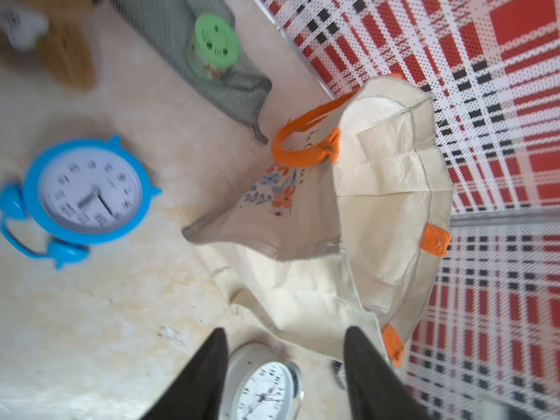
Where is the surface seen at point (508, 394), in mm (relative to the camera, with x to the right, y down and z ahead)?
(563, 426, 571)

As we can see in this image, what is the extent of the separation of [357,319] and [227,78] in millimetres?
384

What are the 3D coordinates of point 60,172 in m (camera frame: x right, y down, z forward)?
(-0.232, -0.037, 0.253)

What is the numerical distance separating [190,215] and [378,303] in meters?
0.290

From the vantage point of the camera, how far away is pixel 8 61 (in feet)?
0.826

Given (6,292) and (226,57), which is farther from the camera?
(226,57)

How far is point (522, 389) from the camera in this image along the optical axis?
55.9 centimetres

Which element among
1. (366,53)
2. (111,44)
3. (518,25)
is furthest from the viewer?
(366,53)

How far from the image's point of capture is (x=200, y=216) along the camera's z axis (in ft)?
1.174

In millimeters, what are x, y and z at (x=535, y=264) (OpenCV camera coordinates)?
(718, 142, 646)

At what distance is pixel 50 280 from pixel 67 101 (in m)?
0.190

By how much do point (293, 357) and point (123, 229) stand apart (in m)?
0.352

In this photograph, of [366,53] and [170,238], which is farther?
[366,53]

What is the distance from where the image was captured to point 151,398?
30.0 cm

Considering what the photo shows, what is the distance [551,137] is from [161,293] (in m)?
0.832

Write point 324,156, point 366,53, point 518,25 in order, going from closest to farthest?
point 324,156 < point 518,25 < point 366,53

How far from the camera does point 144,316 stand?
11.97 inches

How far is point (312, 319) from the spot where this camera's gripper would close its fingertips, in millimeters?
183

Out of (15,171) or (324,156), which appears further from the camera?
(15,171)

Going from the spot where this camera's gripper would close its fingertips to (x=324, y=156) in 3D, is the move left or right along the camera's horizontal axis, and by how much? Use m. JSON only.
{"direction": "right", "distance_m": 0.040}

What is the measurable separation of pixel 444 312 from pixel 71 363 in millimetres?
911

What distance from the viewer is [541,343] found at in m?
0.571

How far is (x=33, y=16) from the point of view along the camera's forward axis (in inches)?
7.95

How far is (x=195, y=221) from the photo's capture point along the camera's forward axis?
353 millimetres

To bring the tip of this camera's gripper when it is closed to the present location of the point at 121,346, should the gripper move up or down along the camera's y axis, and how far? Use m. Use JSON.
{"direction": "down", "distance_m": 0.103}

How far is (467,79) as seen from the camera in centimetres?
48.9

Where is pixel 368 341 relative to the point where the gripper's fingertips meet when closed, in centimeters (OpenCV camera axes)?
(2.9, -0.6, -1.2)
